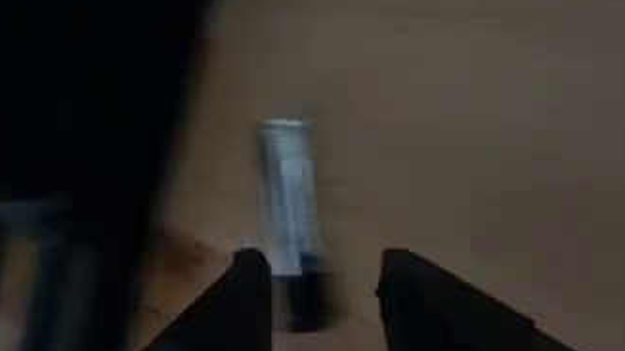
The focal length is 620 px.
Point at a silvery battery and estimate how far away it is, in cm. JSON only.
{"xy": [291, 226], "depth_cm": 13.2}
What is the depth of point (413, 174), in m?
0.120
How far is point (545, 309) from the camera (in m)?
0.108
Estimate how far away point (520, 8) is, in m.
0.110
